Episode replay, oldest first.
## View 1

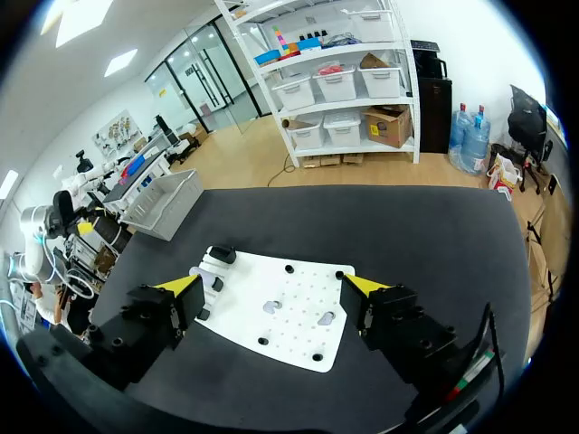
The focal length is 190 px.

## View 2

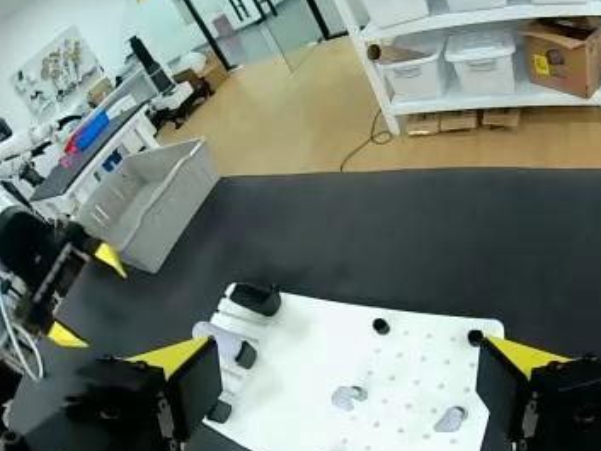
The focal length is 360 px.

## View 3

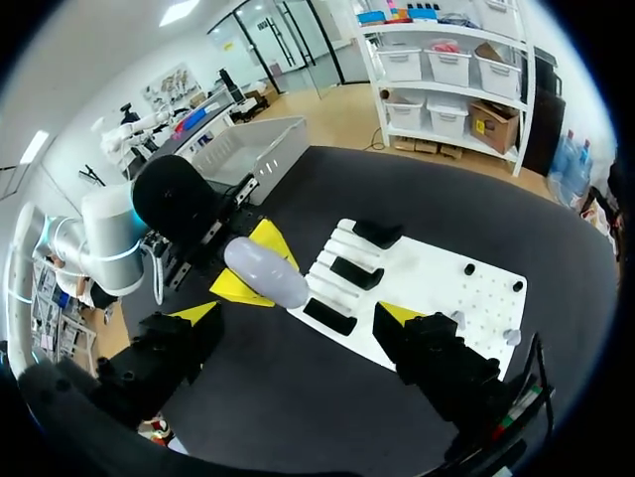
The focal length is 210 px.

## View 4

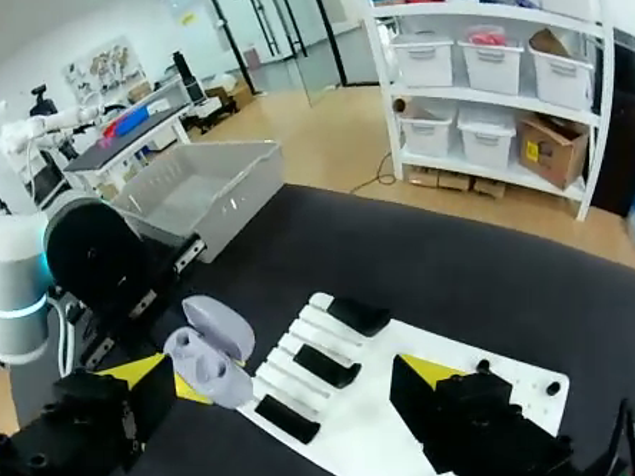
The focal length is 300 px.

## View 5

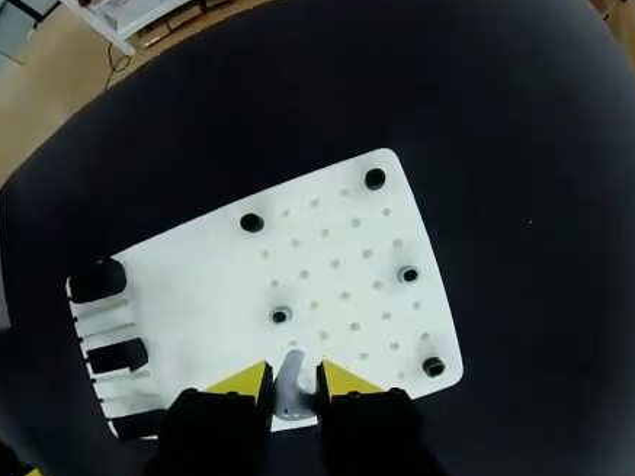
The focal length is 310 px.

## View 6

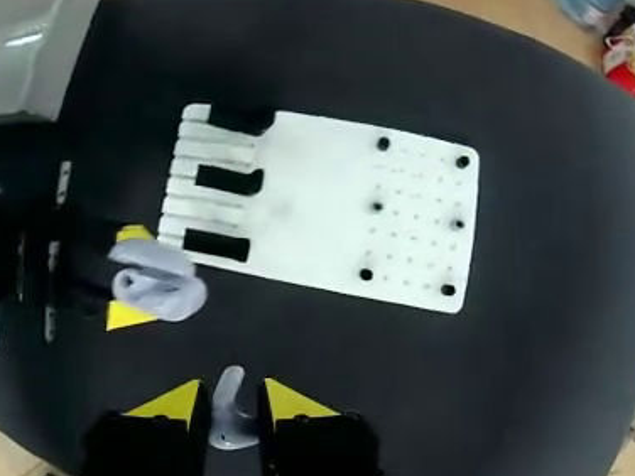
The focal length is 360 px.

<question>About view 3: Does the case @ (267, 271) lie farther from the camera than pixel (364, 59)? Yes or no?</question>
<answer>No.</answer>
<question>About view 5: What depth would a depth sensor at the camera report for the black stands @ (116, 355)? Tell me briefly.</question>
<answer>Maybe 178 millimeters.</answer>
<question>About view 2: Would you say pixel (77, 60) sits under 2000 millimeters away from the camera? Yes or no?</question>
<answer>No.</answer>
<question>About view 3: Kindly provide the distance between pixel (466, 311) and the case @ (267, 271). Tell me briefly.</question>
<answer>Just about 223 millimeters.</answer>
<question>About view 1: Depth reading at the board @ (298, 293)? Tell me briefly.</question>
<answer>The depth is 262 millimeters.</answer>
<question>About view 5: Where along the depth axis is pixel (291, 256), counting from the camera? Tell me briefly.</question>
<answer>189 millimeters, roughly.</answer>
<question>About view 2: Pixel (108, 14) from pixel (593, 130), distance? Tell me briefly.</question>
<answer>Straight line: 5562 millimeters.</answer>
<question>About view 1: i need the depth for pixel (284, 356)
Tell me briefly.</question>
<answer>I'd say 202 millimeters.</answer>
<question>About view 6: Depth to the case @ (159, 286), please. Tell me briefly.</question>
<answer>Around 175 millimeters.</answer>
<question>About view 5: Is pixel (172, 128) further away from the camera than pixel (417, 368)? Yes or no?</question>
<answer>Yes.</answer>
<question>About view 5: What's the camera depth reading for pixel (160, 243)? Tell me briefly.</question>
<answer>201 millimeters.</answer>
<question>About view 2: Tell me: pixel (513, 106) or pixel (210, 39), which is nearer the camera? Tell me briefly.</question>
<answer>Pixel (513, 106), by the look of it.</answer>
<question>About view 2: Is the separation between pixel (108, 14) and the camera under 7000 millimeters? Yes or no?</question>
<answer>Yes.</answer>
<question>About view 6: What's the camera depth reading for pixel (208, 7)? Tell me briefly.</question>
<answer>Roughly 348 millimeters.</answer>
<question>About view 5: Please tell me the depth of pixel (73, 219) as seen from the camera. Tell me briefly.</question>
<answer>That's 226 millimeters.</answer>
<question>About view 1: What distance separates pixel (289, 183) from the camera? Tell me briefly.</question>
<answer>Close to 1731 millimeters.</answer>
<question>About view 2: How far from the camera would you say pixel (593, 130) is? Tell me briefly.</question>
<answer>Close to 1157 millimeters.</answer>
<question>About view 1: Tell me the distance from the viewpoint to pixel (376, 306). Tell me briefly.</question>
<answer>Estimated at 63 millimeters.</answer>
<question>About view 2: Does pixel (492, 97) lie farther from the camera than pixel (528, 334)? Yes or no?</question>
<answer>Yes.</answer>
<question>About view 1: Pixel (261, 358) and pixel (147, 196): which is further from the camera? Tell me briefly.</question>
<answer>The more distant is pixel (147, 196).</answer>
